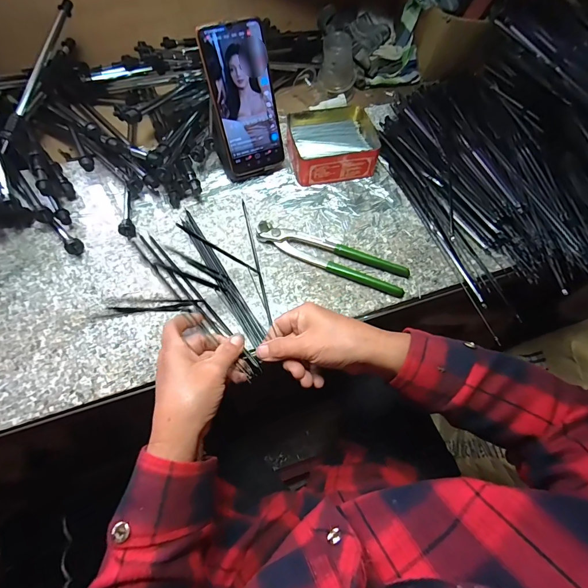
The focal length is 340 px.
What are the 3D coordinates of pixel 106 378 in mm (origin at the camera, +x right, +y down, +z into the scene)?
(-199, 90, 369)

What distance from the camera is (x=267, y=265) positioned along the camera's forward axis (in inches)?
17.15

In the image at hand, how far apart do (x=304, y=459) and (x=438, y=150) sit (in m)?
0.533

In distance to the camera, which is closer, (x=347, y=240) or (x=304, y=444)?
(x=347, y=240)

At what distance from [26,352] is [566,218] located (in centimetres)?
64.5

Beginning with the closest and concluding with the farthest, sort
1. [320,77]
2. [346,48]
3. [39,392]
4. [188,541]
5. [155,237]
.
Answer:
[188,541], [39,392], [155,237], [346,48], [320,77]

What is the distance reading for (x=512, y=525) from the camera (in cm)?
21.5

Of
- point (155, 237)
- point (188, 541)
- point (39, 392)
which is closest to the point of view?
point (188, 541)

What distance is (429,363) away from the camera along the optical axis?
311mm

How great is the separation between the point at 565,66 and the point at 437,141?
186 mm

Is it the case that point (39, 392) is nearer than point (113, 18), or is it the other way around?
point (39, 392)

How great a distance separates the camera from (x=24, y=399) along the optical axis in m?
0.358

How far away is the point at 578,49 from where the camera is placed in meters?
0.449

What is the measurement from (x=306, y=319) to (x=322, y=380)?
6.7 centimetres

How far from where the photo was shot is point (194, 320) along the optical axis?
14.64 inches

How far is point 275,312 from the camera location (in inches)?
16.04

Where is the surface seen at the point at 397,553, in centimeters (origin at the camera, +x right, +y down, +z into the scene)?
(7.2, 18.0, 23.5)

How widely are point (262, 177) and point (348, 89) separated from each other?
287mm

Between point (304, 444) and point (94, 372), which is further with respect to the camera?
point (304, 444)

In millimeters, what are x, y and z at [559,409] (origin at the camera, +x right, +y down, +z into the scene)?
(235, 102, 294)

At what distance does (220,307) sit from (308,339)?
5.22 inches

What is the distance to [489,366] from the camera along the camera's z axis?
31.7 cm

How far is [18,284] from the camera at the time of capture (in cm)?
41.6
